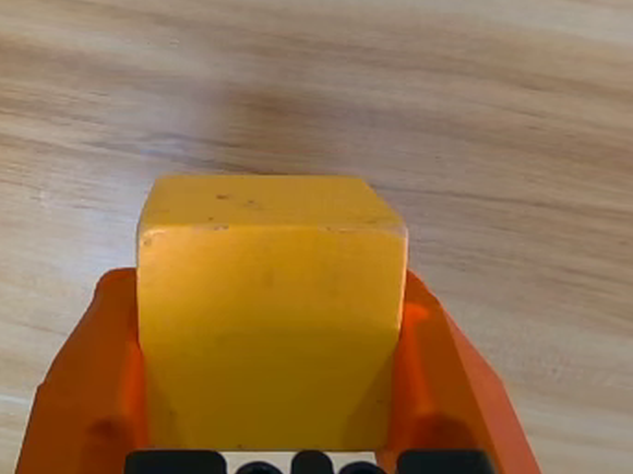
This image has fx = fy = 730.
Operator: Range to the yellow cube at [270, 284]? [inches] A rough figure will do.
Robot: 4 inches
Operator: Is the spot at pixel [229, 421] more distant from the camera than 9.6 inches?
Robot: No
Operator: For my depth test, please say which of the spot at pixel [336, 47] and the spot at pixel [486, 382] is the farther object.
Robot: The spot at pixel [336, 47]
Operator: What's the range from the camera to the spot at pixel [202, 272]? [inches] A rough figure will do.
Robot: 4 inches
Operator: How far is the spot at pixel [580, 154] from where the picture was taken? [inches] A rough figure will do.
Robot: 10 inches
